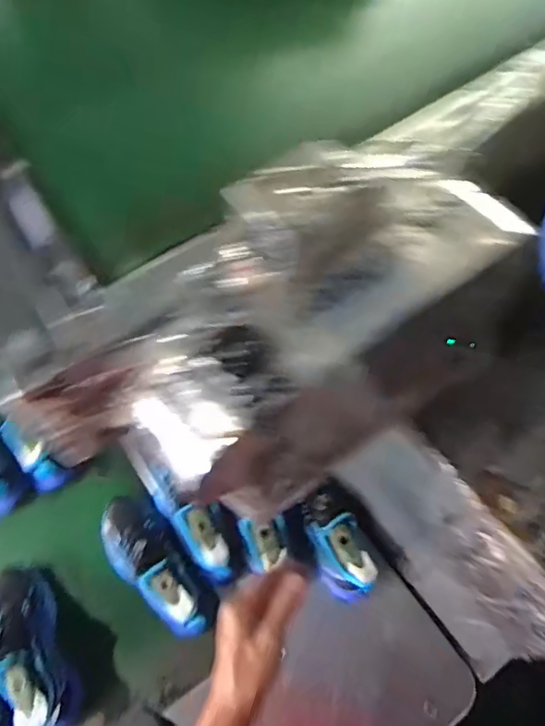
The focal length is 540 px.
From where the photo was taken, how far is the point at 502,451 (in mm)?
483

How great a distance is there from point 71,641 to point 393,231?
2.614ft

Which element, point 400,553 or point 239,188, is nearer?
point 239,188

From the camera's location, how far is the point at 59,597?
85.1cm

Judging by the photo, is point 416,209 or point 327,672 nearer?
point 416,209

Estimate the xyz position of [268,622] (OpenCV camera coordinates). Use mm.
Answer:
(-4, 232, 496)

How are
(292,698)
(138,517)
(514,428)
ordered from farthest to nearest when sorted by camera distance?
(138,517), (292,698), (514,428)

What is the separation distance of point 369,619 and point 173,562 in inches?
11.56

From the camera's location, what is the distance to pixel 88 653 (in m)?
0.817

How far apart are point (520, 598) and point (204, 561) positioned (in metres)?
0.411

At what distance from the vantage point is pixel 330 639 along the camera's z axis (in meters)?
0.789

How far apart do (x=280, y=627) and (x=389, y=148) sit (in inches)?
16.09

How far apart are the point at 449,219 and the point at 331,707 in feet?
2.351

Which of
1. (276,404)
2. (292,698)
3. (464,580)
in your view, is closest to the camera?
(276,404)

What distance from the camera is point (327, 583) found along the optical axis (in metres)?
0.803

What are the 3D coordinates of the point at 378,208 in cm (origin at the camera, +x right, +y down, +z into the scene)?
(6.5, -9.5, 32.7)

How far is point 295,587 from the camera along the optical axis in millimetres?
516

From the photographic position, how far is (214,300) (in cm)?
30.6

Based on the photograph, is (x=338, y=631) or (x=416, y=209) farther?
(x=338, y=631)

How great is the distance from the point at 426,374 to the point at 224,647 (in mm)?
303

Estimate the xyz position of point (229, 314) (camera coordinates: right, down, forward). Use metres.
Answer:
(-0.024, -0.027, 0.302)

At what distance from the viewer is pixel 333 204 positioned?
30.3 cm

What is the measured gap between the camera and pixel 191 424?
29.4 centimetres
